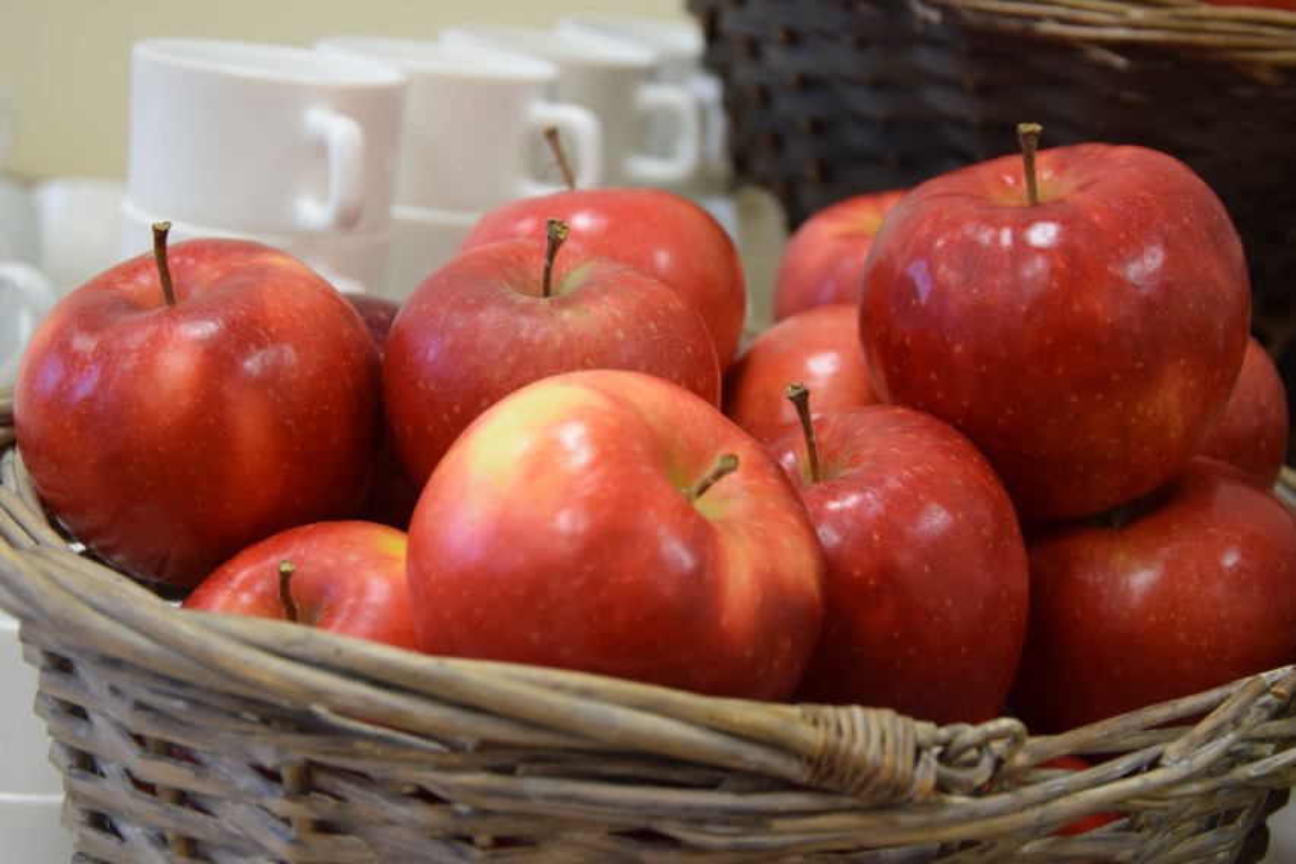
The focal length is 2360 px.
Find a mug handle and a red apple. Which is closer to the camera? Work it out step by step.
Mug handle: at (339, 172), depth ≈ 67.6 cm
Red apple: at (616, 540), depth ≈ 47.4 cm
Compare the depths: 47.4 < 67.6
Closer to the camera: red apple
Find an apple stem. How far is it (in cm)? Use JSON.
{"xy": [806, 425], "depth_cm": 53.9}
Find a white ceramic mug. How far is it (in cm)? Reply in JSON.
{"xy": [476, 122], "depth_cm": 77.0}
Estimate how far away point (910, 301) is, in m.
0.557
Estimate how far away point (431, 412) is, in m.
0.541
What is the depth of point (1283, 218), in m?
0.699
